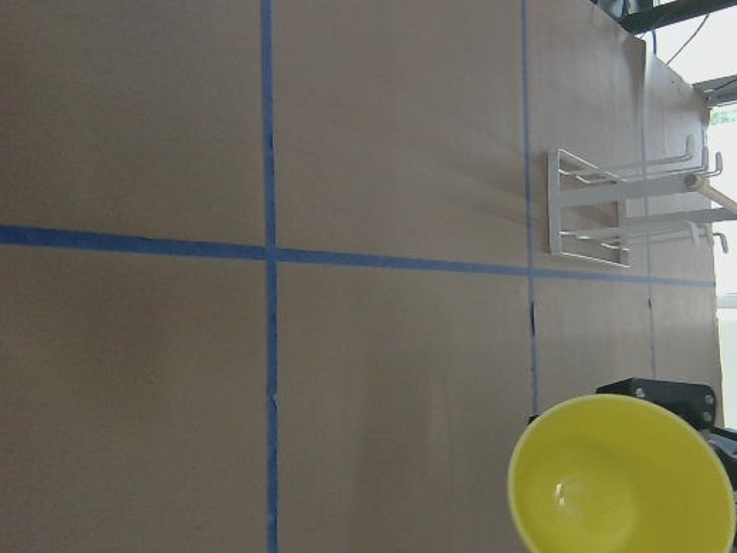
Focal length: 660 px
Query: Tell me how far into the scene the spot at <232, 455> sits, measured from the camera. [m]
Result: 0.427 m.
Query: Can you measure the spot at <81, 225> to the spot at <13, 212> in m?
Result: 0.036 m.
Query: Figure out whether the spot at <81, 225> or the spot at <571, 320> is nearer the camera.
Result: The spot at <81, 225>.
Query: how far behind the spot at <16, 424>, depth-wise, is the spot at <563, 366> in m?
Result: 0.375 m.
Query: What's the 3D distance the spot at <563, 366> to the spot at <232, 455> in m?
Result: 0.416 m.
